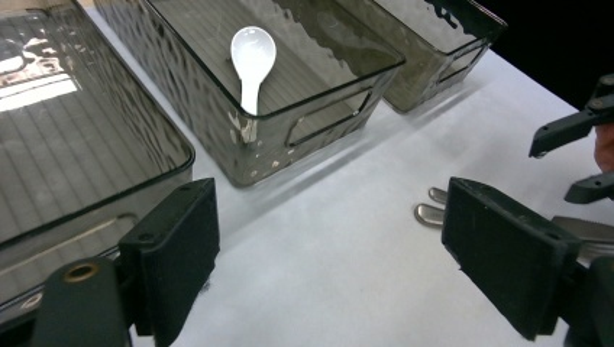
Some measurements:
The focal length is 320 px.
> What is the distance between the camera and pixel (87, 135) (m)? Roughly is fine. Tell me briefly.
It's roughly 0.22 m from the lens.
> How far from pixel (87, 135) is pixel (16, 249) (m)? Roughly is fine. Tell me briefly.
Approximately 0.13 m.
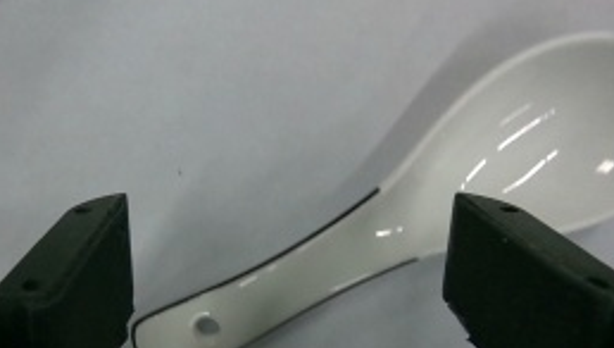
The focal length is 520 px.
> What is the distance between the camera and pixel (396, 199) (m)? Roughly is fine. Tell me briefly.
It's roughly 0.13 m from the lens.
> How far from pixel (396, 199) is pixel (519, 251) (m)? Roughly is fine. Tell me briefly.
Approximately 0.05 m.
